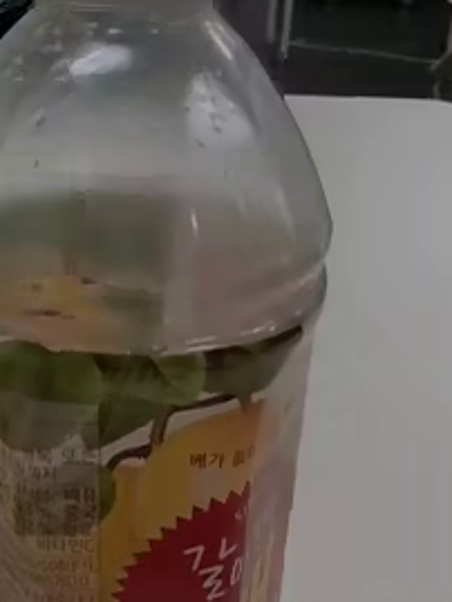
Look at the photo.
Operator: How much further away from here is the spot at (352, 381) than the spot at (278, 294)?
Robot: The extra depth of the spot at (352, 381) over the spot at (278, 294) is 261 mm.
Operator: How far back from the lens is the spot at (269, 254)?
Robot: Along the camera's viewing axis, the spot at (269, 254) is 128 mm out.
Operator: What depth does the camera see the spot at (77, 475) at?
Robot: The z-distance from the camera to the spot at (77, 475) is 132 mm.
